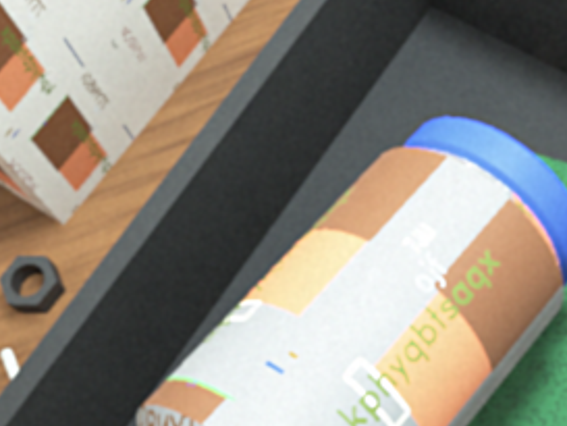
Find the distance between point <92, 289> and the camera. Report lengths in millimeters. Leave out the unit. 452
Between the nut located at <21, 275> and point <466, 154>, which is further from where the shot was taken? nut located at <21, 275>
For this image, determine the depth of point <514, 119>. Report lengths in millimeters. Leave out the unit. 526
